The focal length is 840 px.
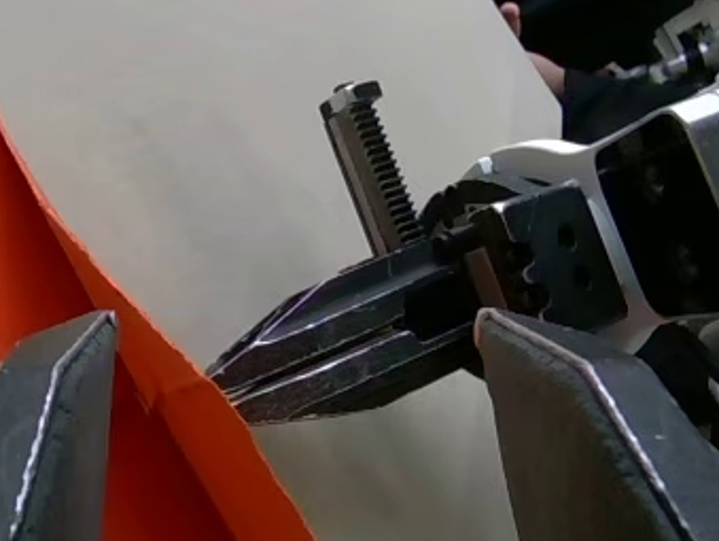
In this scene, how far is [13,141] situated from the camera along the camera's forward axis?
0.18 meters

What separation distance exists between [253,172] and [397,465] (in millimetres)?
102

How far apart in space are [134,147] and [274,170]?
66mm

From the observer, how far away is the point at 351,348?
0.622 ft

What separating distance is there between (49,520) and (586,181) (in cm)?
16.2

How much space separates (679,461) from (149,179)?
176mm

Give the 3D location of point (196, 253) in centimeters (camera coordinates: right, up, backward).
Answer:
(-4.4, 0.5, -22.3)

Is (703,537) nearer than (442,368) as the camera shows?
Yes

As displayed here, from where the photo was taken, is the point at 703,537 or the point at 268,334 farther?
the point at 268,334

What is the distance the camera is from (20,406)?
0.229 ft

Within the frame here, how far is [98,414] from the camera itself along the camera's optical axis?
0.08 meters

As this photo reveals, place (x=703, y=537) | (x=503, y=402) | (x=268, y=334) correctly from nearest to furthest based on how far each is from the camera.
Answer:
(x=703, y=537), (x=503, y=402), (x=268, y=334)

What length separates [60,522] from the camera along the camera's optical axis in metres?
0.07

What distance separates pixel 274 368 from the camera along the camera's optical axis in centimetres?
18.3

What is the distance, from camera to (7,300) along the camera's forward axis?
15.7 cm

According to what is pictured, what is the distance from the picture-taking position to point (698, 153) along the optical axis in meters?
0.17

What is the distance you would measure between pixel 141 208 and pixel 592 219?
4.30 inches

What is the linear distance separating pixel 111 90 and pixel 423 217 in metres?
0.09

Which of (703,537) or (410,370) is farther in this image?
(410,370)

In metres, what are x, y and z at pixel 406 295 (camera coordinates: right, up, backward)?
(0.010, -0.006, -0.193)

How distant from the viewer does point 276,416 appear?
180mm

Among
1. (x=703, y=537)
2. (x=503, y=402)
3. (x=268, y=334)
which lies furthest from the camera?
(x=268, y=334)

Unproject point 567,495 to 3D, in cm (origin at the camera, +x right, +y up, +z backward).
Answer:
(1.9, -2.1, -7.9)
